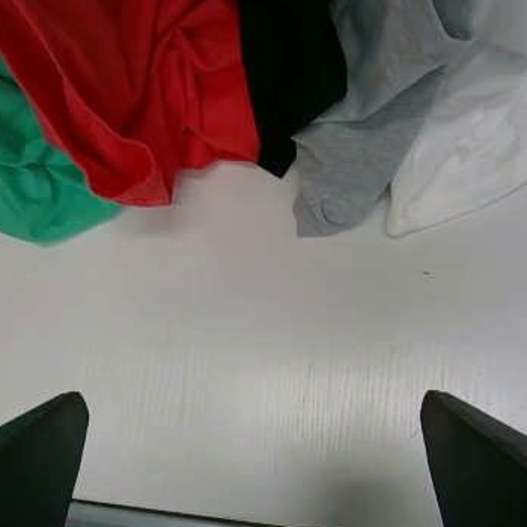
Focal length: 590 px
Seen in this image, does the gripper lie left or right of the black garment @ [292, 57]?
left
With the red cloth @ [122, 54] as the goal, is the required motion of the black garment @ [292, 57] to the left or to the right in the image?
left
